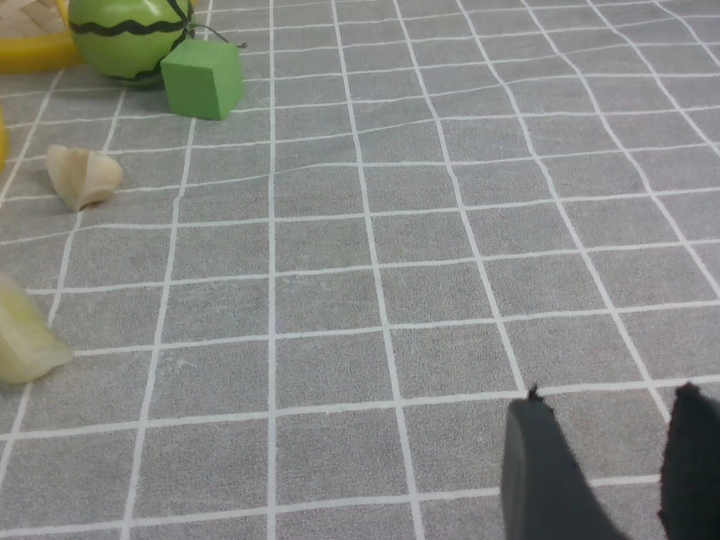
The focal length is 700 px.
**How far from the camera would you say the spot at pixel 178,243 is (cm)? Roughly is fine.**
34

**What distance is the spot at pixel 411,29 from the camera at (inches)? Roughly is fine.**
20

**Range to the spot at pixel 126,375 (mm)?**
277

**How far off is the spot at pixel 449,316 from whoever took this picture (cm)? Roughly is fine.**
30

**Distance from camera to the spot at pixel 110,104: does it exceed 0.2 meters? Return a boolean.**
true

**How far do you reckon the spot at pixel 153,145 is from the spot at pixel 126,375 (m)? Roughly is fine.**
0.17

